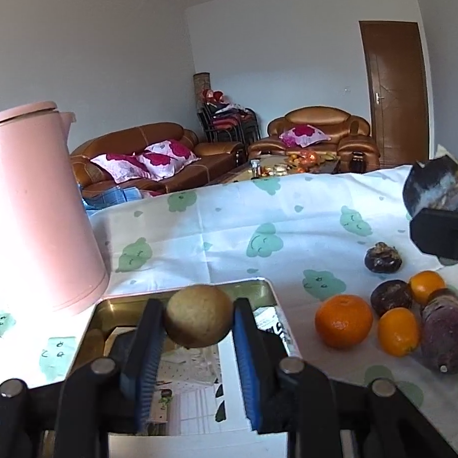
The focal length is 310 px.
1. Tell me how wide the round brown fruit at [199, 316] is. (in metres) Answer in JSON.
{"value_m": 0.025}
